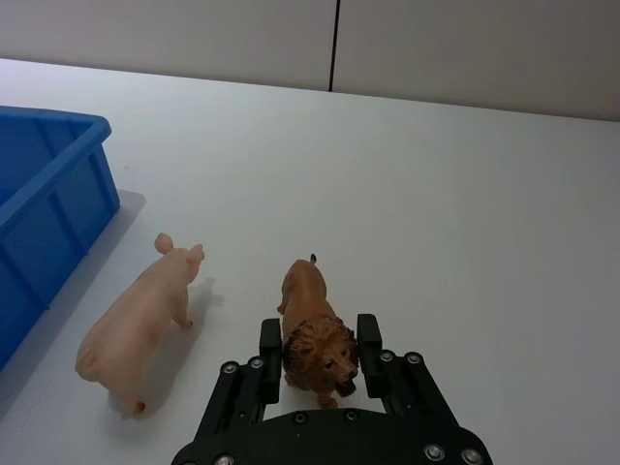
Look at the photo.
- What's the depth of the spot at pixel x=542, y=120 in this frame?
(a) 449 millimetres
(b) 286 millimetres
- (a)
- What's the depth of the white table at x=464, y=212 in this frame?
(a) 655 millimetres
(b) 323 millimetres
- (b)
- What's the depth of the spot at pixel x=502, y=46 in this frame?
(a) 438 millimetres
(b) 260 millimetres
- (a)
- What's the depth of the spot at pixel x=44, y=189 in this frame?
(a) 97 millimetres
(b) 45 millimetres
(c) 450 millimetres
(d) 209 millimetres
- (d)
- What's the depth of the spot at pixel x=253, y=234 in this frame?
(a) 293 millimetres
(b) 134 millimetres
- (a)
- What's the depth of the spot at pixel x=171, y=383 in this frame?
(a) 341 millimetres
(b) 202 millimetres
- (b)
